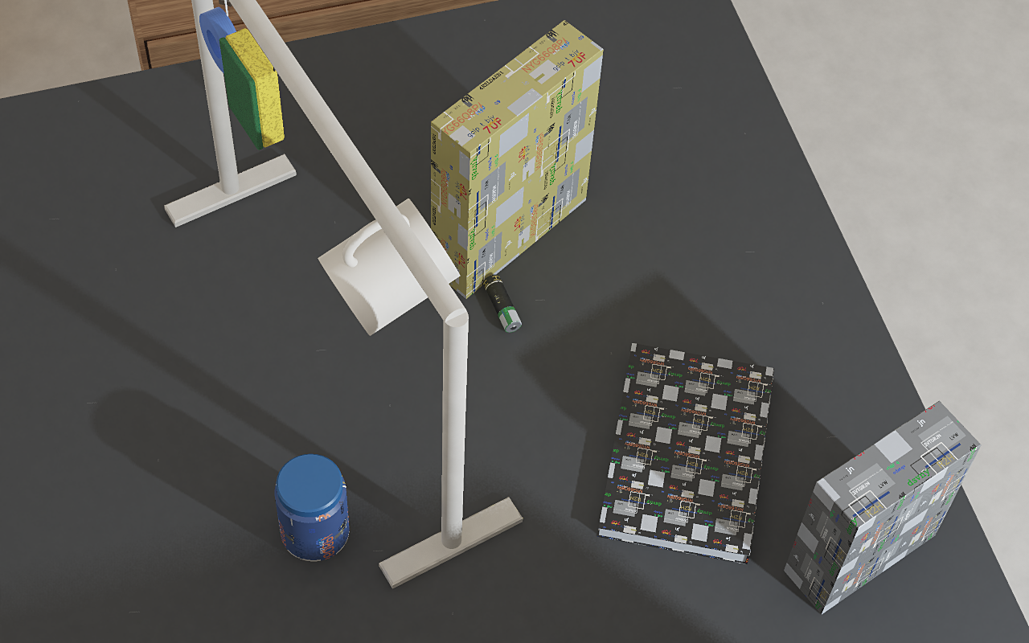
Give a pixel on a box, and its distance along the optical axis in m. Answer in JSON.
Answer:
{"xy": [514, 154], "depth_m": 2.030}

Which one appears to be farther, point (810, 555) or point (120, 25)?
point (120, 25)

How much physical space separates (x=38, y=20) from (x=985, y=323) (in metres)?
1.854

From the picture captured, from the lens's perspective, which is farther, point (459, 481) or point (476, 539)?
point (476, 539)

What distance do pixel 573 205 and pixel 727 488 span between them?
0.416m

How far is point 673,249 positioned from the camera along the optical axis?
222.8 cm

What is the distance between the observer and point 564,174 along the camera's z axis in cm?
216.4

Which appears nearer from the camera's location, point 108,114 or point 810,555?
point 810,555

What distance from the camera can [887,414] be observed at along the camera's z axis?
6.941ft

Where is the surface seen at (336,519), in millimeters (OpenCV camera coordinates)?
(-184, 205, 1929)

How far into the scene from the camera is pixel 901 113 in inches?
138.88

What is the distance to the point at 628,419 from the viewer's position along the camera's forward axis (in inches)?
81.67

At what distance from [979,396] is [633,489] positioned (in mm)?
1346

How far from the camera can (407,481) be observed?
204.7cm

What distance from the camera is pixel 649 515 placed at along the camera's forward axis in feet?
6.598

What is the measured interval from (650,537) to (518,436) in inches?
7.62

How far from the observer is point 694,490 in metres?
2.030

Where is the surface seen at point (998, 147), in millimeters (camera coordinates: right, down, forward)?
(905, -325, 3492)
